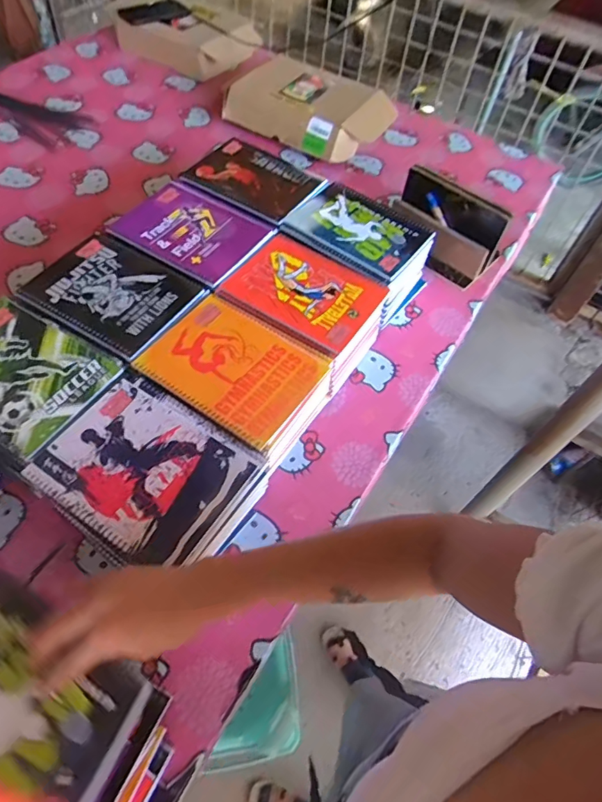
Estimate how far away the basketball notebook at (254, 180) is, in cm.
81.5
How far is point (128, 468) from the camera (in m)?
0.52
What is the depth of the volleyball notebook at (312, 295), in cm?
70.0
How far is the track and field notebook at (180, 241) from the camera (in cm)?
74.2
